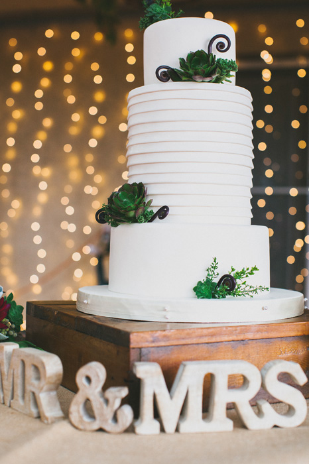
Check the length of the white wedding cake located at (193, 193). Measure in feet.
1.6 feet
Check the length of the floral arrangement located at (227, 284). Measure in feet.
0.4 feet
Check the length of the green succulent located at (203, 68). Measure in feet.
0.4 feet
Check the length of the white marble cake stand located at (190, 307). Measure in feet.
1.1 feet
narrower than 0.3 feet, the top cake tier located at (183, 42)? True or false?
False
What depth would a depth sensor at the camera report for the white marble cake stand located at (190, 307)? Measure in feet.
4.1 feet
